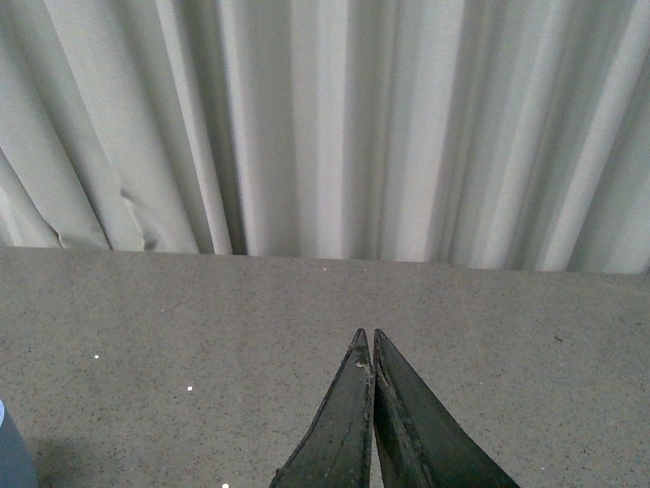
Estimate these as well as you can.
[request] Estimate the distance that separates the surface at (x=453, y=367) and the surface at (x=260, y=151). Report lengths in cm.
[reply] roughly 39.0 cm
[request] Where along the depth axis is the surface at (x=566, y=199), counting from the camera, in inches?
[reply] The depth is 22.9 in.
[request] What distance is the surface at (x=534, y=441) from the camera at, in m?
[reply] I'd estimate 0.378 m.
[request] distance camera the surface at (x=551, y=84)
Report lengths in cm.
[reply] The depth is 50.8 cm.
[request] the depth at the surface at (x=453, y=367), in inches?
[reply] Depth: 18.0 in.
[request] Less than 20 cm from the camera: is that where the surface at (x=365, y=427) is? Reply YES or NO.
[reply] YES.
